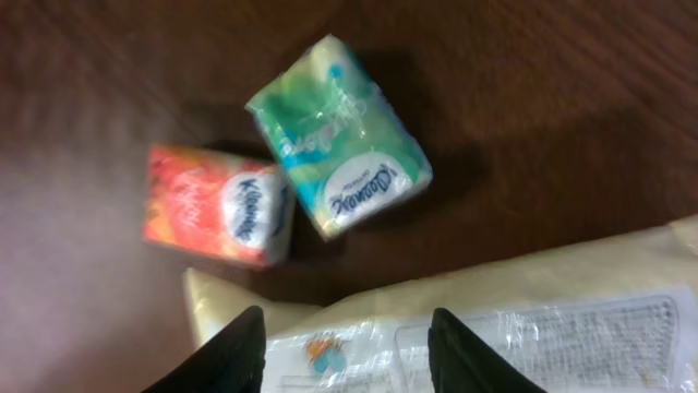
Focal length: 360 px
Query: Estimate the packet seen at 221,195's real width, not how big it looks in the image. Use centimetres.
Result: roughly 4.9 centimetres
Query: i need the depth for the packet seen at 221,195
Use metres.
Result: roughly 0.165 metres
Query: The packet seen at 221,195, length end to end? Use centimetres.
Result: roughly 7.3 centimetres
